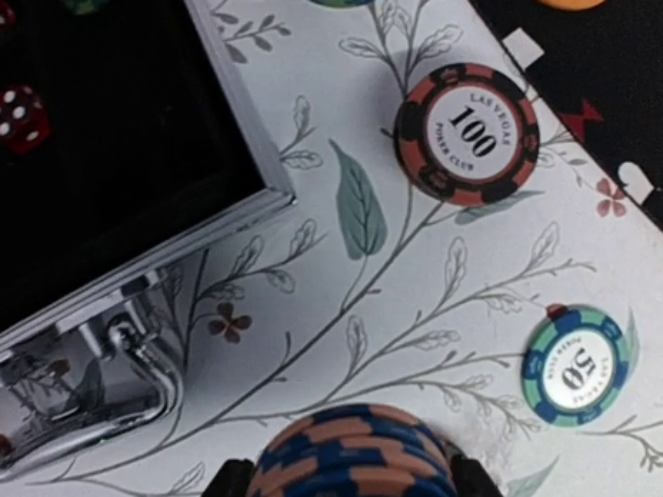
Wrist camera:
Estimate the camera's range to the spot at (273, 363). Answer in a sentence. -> Measured from the camera, the spot at (273, 363) is 5.6 inches away.
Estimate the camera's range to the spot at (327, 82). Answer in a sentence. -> Measured from the camera, the spot at (327, 82) is 5.5 inches away.
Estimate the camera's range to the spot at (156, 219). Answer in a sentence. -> Measured from the camera, the spot at (156, 219) is 4.2 inches away.
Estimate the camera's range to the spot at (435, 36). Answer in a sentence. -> Measured from the camera, the spot at (435, 36) is 5.5 inches away.
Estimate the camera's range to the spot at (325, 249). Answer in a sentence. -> Measured from the camera, the spot at (325, 249) is 5.6 inches away.
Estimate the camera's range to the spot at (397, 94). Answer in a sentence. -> Measured from the camera, the spot at (397, 94) is 5.5 inches away.
